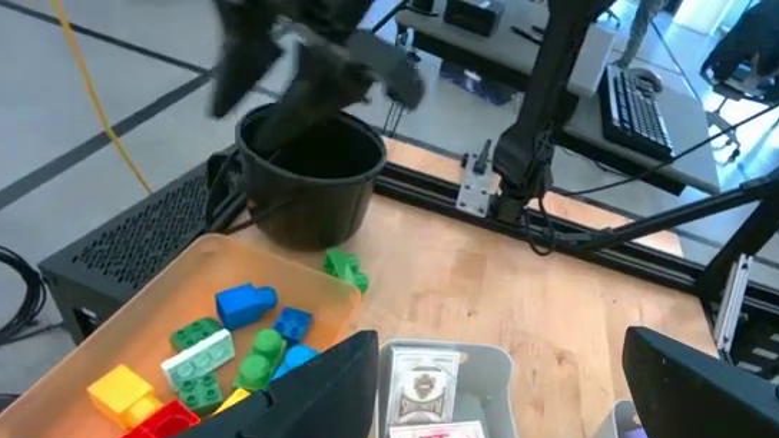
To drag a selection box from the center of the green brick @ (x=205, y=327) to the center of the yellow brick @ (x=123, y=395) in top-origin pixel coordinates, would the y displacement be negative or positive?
positive

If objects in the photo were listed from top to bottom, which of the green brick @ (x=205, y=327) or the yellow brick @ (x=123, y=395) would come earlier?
the green brick

